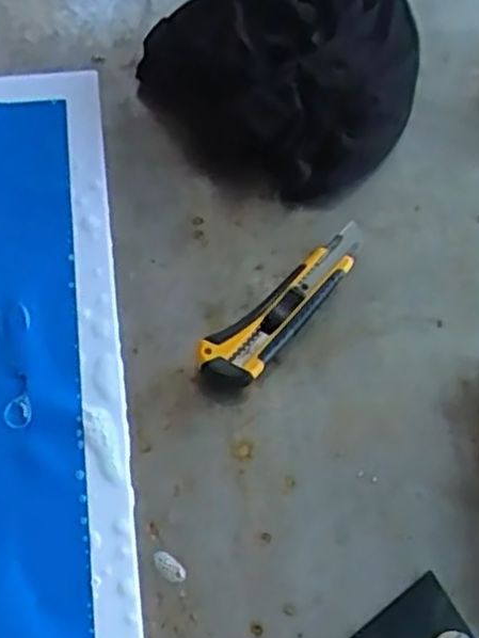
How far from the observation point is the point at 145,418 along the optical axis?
0.529 m

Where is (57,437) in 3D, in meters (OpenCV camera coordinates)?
(-0.120, 0.078, 0.515)

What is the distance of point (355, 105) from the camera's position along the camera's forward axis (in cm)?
62.9

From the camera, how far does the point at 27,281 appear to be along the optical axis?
565mm

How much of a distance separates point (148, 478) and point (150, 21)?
40.2 centimetres

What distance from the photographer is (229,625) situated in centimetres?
46.6

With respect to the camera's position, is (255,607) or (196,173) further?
(196,173)

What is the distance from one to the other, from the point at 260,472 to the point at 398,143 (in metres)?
0.287

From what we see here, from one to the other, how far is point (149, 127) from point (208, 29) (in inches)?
3.34

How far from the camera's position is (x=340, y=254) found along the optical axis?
594 millimetres

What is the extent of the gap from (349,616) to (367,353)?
0.184 metres

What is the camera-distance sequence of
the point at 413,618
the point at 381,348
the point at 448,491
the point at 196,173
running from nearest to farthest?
1. the point at 413,618
2. the point at 448,491
3. the point at 381,348
4. the point at 196,173

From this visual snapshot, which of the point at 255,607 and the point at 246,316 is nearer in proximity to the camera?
the point at 255,607

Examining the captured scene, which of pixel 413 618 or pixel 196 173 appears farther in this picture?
pixel 196 173

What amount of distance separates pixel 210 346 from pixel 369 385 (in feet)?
0.376

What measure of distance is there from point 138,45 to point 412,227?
0.872 ft

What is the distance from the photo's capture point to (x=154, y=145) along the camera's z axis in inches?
26.14

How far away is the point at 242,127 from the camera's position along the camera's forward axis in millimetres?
632

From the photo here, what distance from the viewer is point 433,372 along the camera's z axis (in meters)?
0.565

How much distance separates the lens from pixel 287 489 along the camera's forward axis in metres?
0.515

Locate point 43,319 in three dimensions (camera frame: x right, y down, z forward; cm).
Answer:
(-13.7, 0.1, 55.6)

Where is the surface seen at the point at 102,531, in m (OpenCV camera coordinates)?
(-0.085, 0.132, 0.481)

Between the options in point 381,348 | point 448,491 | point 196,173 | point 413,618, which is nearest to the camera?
point 413,618
